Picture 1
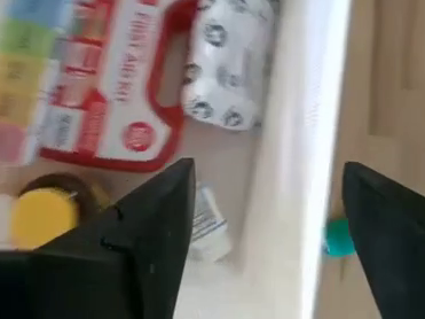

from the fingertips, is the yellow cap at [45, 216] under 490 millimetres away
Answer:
yes
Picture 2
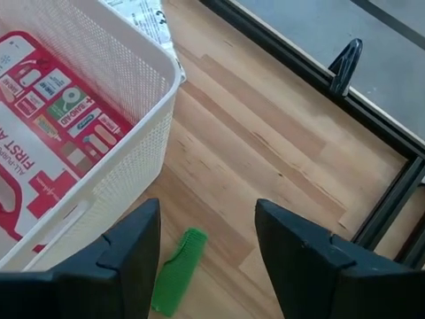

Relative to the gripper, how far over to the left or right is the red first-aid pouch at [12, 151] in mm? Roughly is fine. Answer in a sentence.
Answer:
That's 186 millimetres to the left.
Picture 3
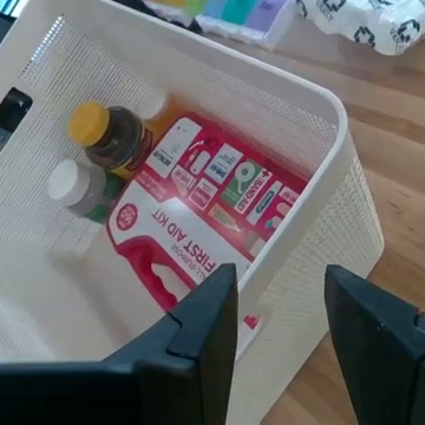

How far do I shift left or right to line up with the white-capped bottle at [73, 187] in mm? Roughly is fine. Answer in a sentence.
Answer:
It comes to 203 millimetres to the left.
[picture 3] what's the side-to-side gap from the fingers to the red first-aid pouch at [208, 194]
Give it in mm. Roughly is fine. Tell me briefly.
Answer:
Estimate: 50 millimetres to the left.
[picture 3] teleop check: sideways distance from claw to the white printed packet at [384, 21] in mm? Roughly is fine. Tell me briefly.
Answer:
105 millimetres to the right, roughly.
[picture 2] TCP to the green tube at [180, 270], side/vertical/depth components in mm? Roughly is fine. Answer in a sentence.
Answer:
You'd move 18 millimetres to the left, 179 millimetres down and 171 millimetres forward.
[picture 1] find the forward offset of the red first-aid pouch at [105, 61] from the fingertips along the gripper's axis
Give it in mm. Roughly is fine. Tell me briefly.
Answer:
Approx. 269 millimetres.
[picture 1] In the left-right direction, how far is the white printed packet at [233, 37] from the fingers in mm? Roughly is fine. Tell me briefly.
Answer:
19 millimetres to the left, roughly.
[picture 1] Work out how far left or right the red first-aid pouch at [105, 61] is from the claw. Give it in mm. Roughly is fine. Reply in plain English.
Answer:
Roughly 146 millimetres to the left for the red first-aid pouch at [105, 61].
